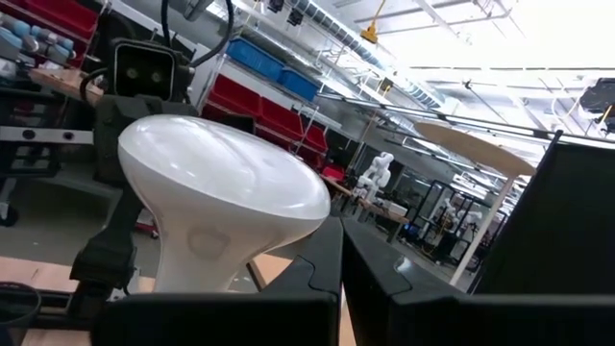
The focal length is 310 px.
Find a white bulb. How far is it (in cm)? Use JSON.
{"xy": [233, 197], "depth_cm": 10.4}
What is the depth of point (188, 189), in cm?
9.9
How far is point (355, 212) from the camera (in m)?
3.720
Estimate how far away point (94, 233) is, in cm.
211.7
